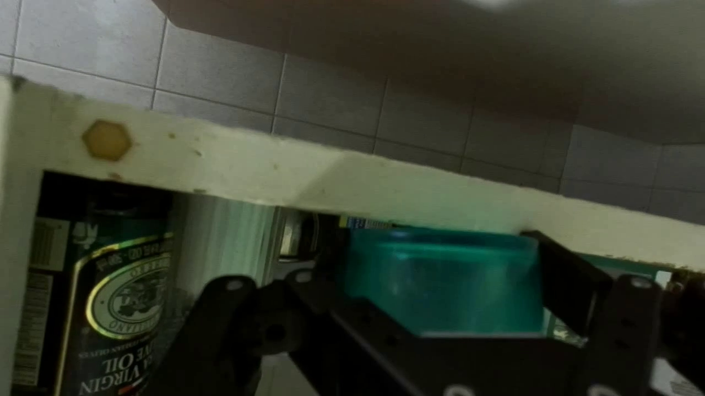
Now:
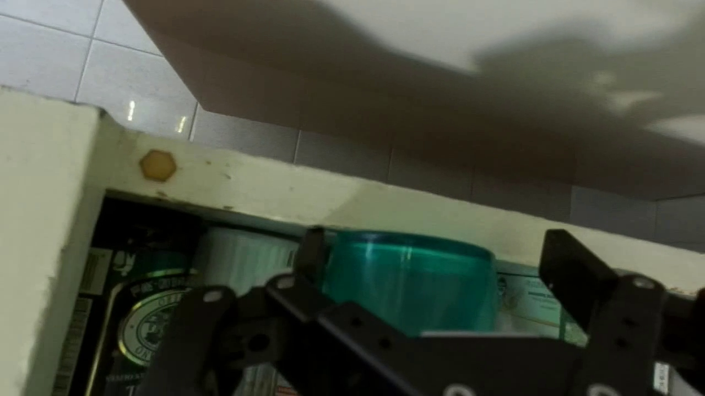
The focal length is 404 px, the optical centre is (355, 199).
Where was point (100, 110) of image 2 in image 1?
[14, 79]
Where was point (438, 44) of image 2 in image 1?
out of view
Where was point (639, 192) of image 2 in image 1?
[647, 137]
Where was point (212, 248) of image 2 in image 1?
[189, 205]
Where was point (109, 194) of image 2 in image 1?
[51, 171]
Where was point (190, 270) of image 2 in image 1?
[165, 235]
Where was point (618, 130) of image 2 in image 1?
[648, 80]
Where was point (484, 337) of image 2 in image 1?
on the gripper
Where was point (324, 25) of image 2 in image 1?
out of view
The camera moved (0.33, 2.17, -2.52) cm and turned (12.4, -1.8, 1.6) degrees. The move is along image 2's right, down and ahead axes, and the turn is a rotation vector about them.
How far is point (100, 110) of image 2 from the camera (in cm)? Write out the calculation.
Match in image 1: (14, 79)
Lens distortion: small
Without the rotation = (14, 79) rotated by (-12.4, 1.8, -1.6) degrees = (45, 180)
Shift in y = 180 − 110 = 70 px
Pixels from centre = 180 − 199 = -19 px
Depth = (focal length × move down − pixels from centre × move ahead) ÷ shift = (404 × 2.17 − (-19) × (-2.52)) ÷ 70 = (876.68 − 47.88) ÷ 70 = 828.8 ÷ 70 = 11.8 cm
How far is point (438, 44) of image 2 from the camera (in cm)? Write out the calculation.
Match in image 1: out of view, so can't triangulate
Estimated depth ≈ 19.1 cm
